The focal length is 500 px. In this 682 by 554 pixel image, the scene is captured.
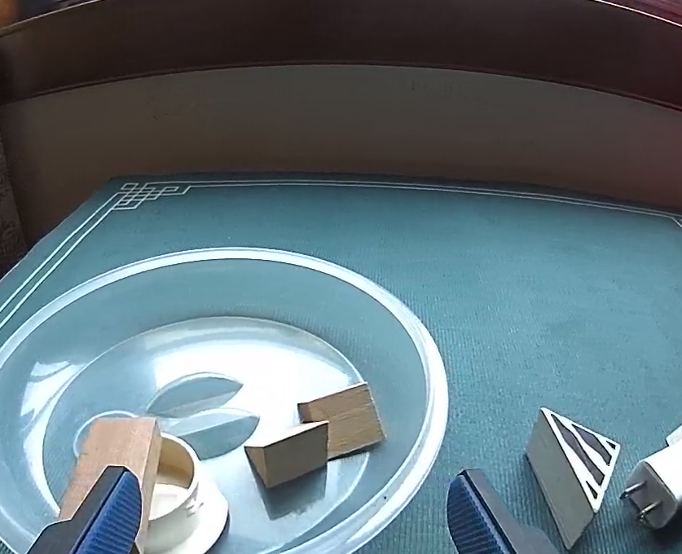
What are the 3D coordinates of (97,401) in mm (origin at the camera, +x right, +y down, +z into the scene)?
(-126, 63, 231)

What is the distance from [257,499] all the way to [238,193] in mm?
351

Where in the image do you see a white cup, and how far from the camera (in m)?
(181, 505), 0.154 m

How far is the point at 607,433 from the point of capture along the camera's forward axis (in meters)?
0.221

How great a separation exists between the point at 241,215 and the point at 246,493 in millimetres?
292

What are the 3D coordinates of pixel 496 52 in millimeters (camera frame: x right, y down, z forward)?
(177, -254, 503)

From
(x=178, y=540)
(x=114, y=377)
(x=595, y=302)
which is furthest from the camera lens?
(x=595, y=302)

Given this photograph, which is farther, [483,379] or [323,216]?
[323,216]

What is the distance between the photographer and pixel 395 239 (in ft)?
1.312

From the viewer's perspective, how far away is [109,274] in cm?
27.8

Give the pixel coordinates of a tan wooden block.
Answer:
(120, 460)

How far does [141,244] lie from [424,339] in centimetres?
26.5

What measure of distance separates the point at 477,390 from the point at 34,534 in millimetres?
215

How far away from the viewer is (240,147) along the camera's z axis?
22.58 inches

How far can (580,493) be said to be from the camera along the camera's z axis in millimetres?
162

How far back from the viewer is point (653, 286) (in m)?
0.353

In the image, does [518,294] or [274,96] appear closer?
[518,294]

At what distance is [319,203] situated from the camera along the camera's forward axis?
0.462 m

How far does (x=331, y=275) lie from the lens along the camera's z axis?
0.932 ft
